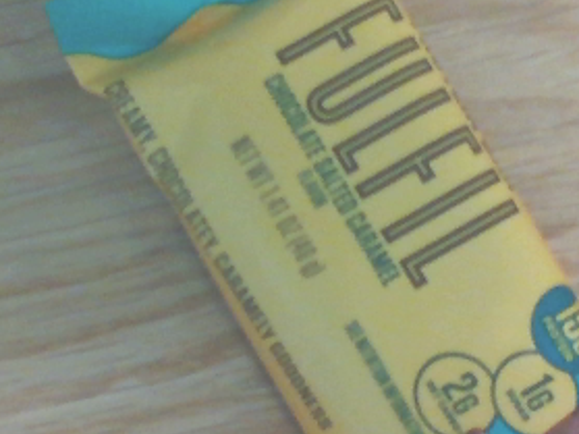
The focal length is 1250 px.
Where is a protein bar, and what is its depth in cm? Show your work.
Position in the image: (428, 295)
Edge pixels: (289, 407), (552, 256)
Span in the image = √((552 − 289)² + (407 − 256)²) = 303 px
Physical span ≈ 4.5 cm
Distance = focal length × physical span / span in the image = 1250 × 4.5 / 303 = 18.6 cm
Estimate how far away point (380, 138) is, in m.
0.186
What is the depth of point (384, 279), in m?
0.185
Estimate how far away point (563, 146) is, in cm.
20.9
